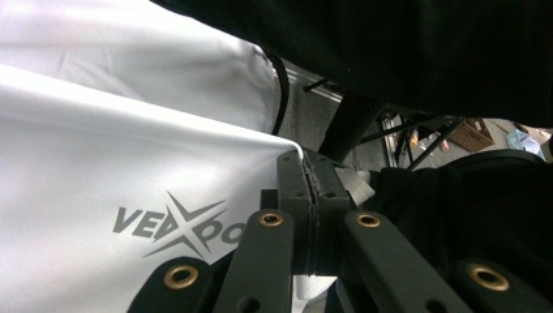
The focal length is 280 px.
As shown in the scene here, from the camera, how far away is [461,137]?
1667 millimetres

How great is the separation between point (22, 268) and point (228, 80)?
190 mm

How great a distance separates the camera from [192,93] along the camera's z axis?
228mm

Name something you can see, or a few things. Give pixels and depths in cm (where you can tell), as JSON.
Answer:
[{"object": "grey printed logo", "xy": [176, 226], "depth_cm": 15.6}, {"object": "cloth", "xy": [98, 162]}]

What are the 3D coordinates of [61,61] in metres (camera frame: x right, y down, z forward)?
(-0.149, -0.066, 0.195)

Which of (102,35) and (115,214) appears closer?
(115,214)

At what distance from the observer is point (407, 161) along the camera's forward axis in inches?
52.00

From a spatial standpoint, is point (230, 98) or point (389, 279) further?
point (230, 98)

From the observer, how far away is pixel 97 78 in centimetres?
20.0

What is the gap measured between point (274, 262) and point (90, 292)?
0.118 metres

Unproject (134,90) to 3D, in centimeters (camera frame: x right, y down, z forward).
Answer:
(-10.4, -4.9, 20.8)

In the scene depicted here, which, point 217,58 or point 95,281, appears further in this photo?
point 217,58

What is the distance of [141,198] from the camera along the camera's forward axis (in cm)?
14.5

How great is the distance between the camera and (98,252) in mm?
134

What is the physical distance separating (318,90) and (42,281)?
141.3cm

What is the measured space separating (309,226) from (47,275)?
114 millimetres

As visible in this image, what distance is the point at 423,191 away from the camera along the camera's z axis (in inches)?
11.71

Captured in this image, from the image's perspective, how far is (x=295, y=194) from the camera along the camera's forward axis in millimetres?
84
